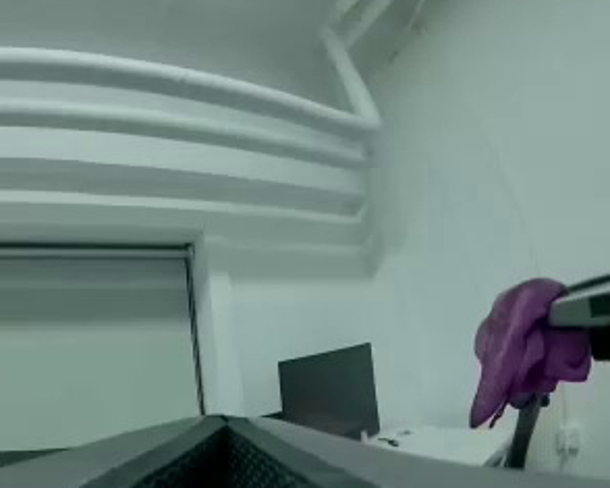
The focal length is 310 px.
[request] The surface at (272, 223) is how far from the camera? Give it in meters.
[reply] It's roughly 1.54 m from the lens.
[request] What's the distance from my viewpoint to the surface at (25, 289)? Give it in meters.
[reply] Close to 0.91 m.
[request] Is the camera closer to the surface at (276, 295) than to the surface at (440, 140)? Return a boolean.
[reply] True
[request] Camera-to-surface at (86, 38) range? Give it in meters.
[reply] The surface at (86, 38) sits about 1.24 m away.
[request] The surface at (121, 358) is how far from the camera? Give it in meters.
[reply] Around 1.06 m.
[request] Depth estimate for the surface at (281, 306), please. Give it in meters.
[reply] I'd say 1.40 m.
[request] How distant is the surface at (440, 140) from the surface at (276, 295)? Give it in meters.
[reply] It comes to 1.17 m.
